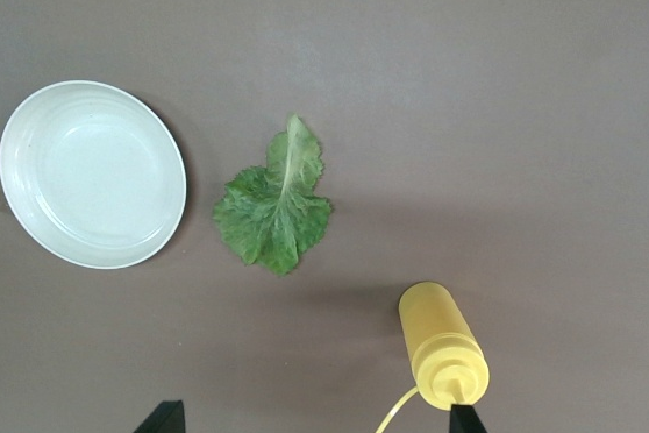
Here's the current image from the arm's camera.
distance from fingertips to the leaf - 14.3 inches
left/right shift for the yellow squeeze bottle at pixel (448, 364) - 3.6 inches right
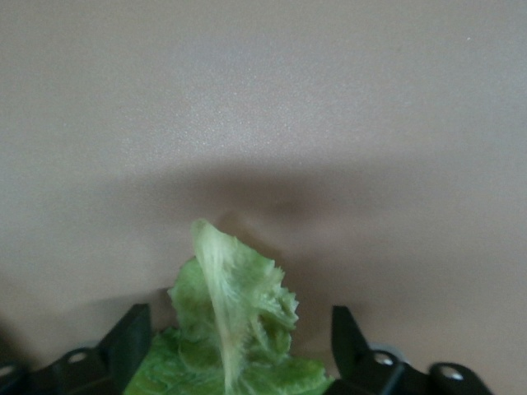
distance from fingertips to the green lettuce leaf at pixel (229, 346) - 1.0 inches
